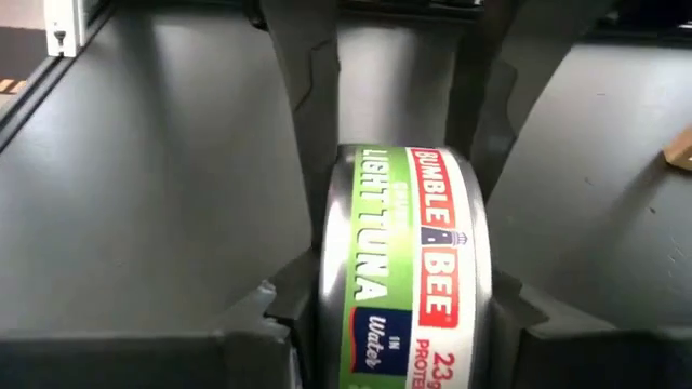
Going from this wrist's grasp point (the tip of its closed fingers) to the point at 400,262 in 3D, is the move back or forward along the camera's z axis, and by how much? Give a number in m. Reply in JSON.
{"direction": "back", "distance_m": 0.036}

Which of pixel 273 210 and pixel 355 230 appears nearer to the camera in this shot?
pixel 355 230

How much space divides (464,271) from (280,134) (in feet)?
0.697

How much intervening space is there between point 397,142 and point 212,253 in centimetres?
15.3

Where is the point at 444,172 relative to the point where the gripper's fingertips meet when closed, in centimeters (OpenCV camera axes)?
(1.5, -2.4, -2.1)

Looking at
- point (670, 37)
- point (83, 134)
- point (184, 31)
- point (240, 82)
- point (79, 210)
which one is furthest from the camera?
point (670, 37)

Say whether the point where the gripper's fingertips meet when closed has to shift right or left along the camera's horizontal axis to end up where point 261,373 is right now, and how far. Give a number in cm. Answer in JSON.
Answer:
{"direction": "left", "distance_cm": 2.0}

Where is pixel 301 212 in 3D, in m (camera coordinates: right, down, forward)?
(-0.027, 0.012, 0.220)

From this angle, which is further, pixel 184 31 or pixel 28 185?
pixel 184 31

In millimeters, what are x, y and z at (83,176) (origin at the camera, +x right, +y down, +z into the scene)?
(-167, -11, 223)

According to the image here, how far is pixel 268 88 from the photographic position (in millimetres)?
298

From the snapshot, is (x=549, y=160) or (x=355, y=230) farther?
(x=549, y=160)

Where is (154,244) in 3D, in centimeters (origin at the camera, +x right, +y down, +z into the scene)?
(-10.7, 2.9, 19.7)

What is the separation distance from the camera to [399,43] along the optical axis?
0.365 m

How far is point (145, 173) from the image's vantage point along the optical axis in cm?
22.9

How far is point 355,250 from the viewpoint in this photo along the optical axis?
2.99 inches

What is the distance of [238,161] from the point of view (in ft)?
0.794

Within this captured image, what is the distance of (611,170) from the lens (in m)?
0.269

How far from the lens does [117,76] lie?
294 millimetres

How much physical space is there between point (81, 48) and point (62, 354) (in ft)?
1.202

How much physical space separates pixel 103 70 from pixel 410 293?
33.8cm

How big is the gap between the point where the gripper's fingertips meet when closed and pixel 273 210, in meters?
0.122

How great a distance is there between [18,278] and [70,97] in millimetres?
157

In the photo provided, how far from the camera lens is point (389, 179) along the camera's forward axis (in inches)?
3.41

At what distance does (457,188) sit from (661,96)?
1.294 ft

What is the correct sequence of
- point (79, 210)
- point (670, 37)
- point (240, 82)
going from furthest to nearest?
1. point (670, 37)
2. point (240, 82)
3. point (79, 210)

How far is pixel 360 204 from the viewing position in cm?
8.2
